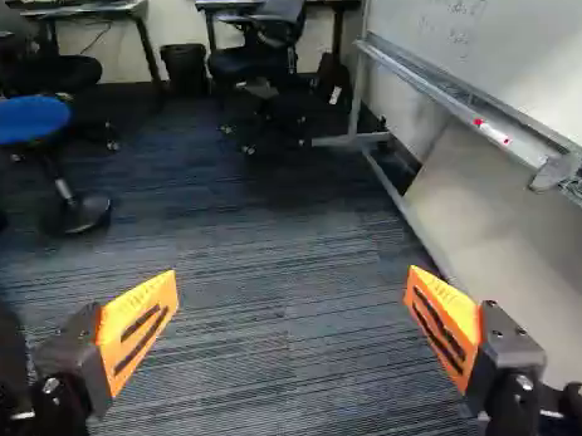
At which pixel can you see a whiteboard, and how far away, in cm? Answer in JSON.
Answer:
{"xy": [516, 6], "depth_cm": 69.9}

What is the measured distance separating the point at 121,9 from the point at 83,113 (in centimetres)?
90.9

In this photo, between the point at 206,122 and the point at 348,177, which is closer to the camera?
the point at 348,177

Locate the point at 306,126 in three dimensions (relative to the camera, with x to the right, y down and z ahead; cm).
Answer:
(11.4, -71.1, 228.3)

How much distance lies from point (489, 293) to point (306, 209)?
0.848 m

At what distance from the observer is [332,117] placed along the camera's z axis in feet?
7.900

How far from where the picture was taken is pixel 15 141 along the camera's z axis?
1020 mm

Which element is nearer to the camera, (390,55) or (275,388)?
(275,388)

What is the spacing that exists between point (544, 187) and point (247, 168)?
1484 mm

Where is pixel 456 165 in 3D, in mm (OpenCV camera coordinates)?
(662, -213, 1192)

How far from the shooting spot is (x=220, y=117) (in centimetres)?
237.4

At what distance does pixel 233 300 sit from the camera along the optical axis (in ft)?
3.804

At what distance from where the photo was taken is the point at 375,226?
1.456 m

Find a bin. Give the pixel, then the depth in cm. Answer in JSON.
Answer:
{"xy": [184, 67], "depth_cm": 254.3}

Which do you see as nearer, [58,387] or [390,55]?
[58,387]

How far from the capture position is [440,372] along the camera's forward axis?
3.209 ft

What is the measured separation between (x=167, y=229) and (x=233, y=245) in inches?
13.64

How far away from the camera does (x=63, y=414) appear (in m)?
0.094

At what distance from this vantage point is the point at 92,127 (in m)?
2.146

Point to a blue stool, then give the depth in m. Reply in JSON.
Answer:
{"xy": [23, 121], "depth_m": 1.075}
